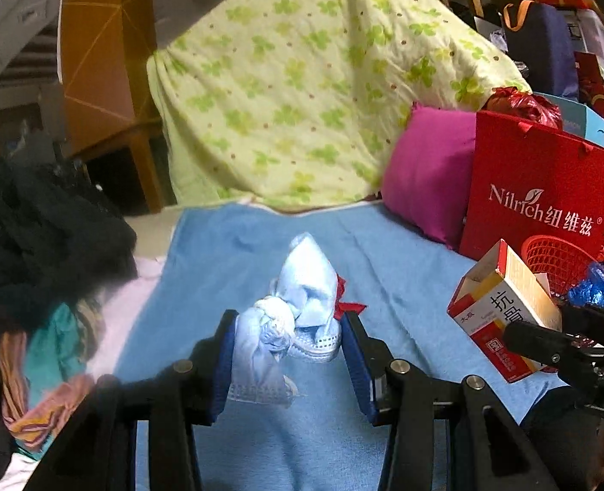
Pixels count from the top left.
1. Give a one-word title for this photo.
Manipulation
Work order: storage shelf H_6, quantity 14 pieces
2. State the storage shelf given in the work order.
Shelf H_6
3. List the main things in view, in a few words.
Robot grippers, knotted pale cloth, blue sheet, pillow, red bag, small box, clothes
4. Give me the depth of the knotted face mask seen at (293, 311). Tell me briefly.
0.111 m from the camera.
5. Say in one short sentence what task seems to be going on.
Two robot arms seem to be handling a knotted piece of pale cloth above a blue sheet.
